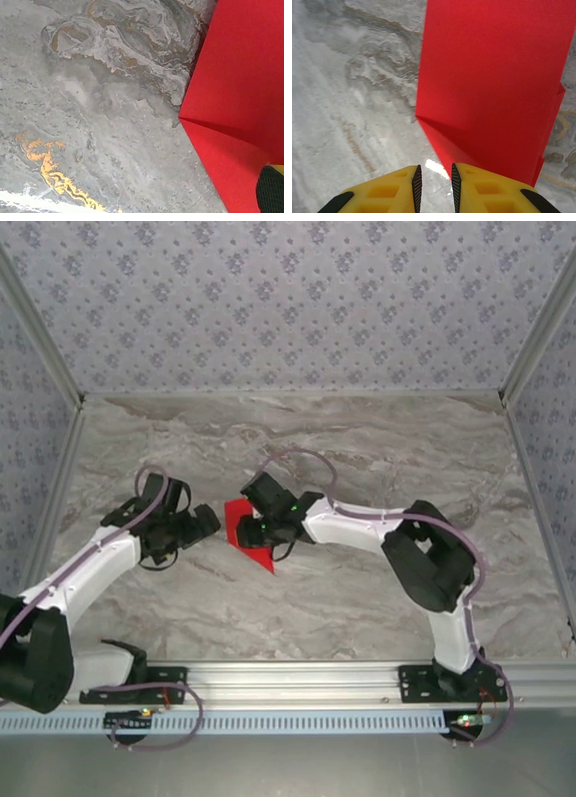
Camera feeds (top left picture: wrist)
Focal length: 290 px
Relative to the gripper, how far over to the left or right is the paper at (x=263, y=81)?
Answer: 9.4 centimetres to the right
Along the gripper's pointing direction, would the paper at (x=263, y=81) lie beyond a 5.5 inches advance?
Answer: No
